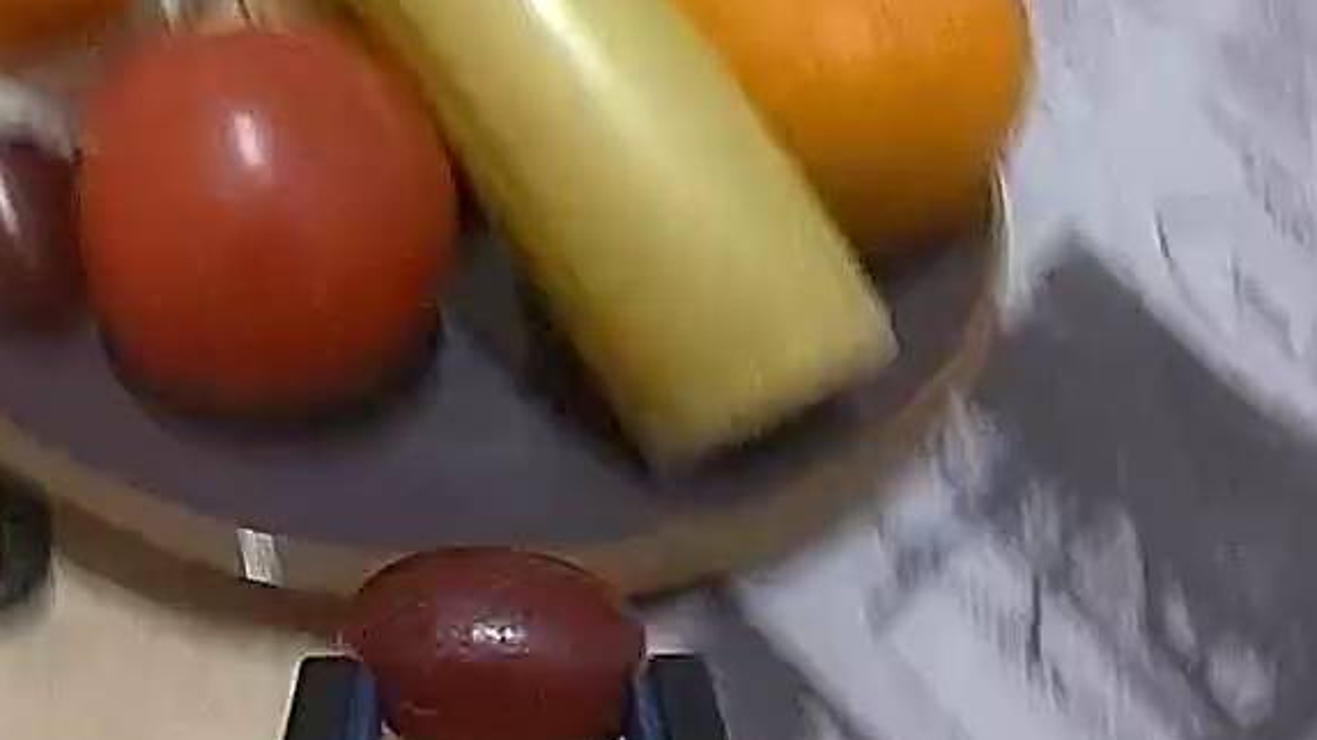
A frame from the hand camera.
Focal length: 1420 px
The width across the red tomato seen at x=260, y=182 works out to 0.04 m.
